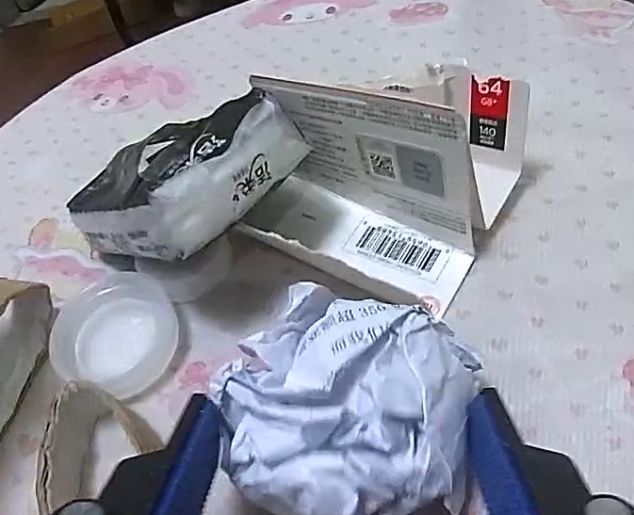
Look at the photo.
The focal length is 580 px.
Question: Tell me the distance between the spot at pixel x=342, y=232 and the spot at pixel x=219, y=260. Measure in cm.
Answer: Approx. 3.9 centimeters

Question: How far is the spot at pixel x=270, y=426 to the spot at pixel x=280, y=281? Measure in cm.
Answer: Approx. 6.5 centimeters

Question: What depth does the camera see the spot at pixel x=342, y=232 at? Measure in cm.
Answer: Approx. 18.0 centimeters

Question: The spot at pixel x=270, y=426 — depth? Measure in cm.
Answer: Approx. 11.3 centimeters

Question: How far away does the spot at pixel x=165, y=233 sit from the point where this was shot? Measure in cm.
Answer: Approx. 13.8 centimeters

